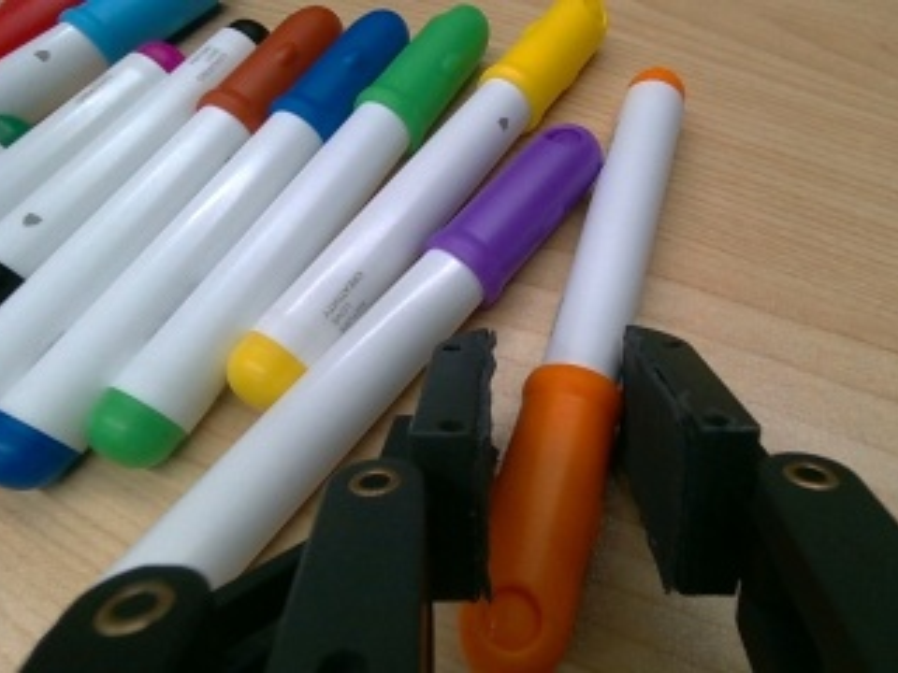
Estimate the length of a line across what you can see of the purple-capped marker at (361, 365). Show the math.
Physical span ~ 1.4 cm
Opposite edges: (338, 343), (395, 397)
Span in pixels = sqrt((395 - 338)**2 + (397 - 343)**2) = 79 px
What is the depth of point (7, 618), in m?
0.097
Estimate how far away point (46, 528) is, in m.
0.104
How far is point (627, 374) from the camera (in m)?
0.086
